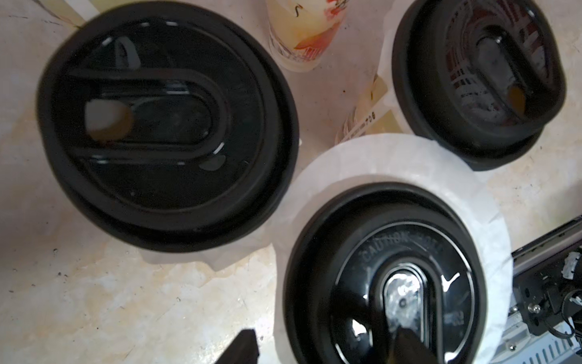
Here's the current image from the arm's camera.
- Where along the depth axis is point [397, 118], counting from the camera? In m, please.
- 0.139m.
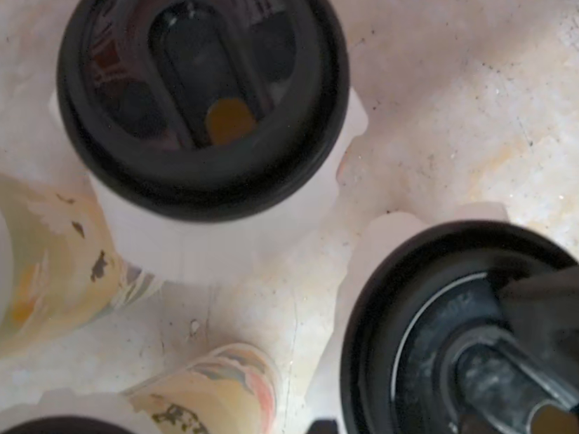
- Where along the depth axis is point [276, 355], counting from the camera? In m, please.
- 0.329m.
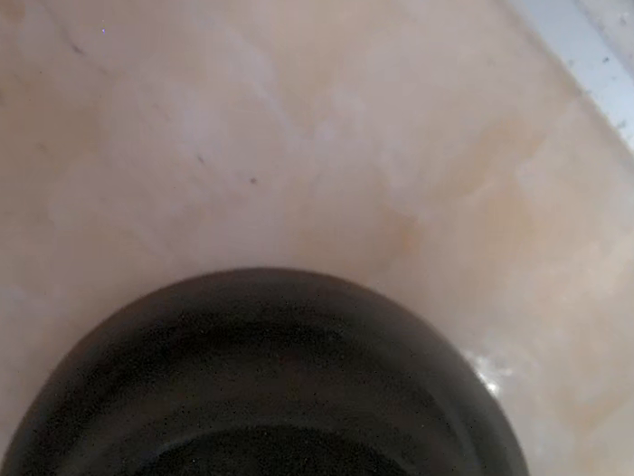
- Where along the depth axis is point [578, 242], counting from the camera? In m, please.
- 0.104m.
